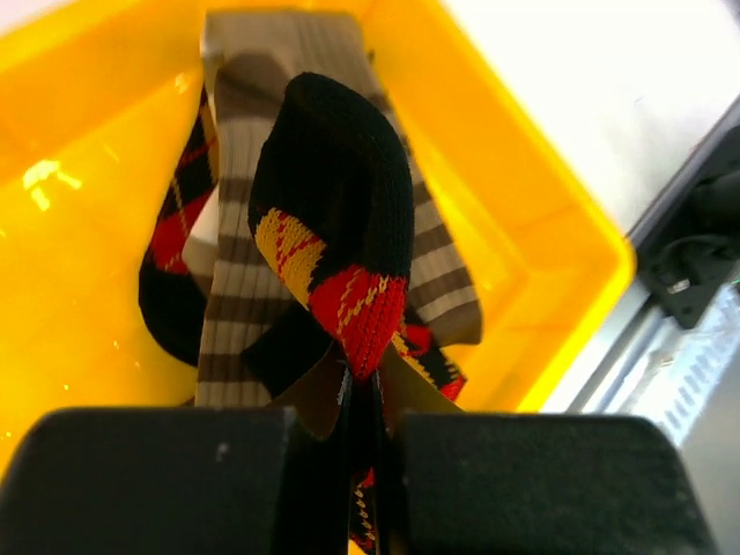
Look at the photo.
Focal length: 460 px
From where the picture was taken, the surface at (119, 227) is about 20.5 centimetres away.
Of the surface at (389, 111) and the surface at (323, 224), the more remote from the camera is the surface at (389, 111).
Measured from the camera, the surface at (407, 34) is 23.2 centimetres away.
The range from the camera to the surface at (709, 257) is 33.7 centimetres.
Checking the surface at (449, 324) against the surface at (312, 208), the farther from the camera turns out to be the surface at (449, 324).
